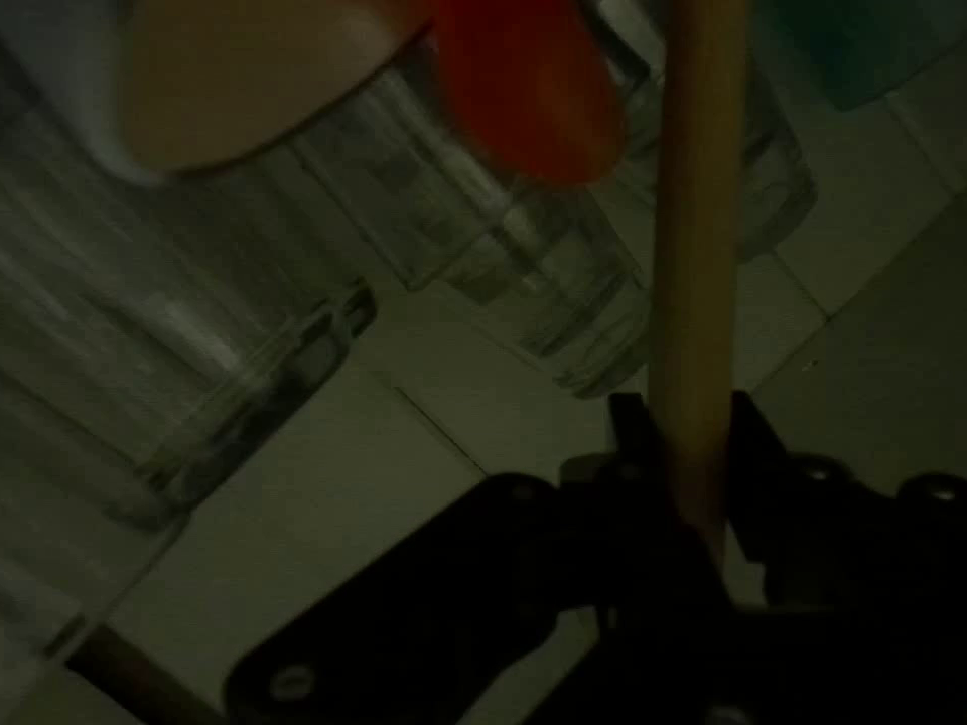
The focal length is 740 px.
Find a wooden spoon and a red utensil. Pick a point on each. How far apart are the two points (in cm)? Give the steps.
Wooden spoon: at (700, 201), depth ~ 14.4 cm
Red utensil: at (536, 91), depth ~ 12.8 cm
Offset in the image plane ~ 3.6 cm
Depth offset = 14.4 - 12.8 = 1.6 cm
Distance = sqrt(offset in the image plane**2 + depth offset**2) = sqrt(3.6**2 + 1.6**2) = 3.9 cm
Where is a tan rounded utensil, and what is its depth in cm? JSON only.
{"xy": [265, 81], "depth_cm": 10.5}
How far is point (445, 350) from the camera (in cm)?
31.3
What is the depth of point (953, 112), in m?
0.322
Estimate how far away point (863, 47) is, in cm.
25.8
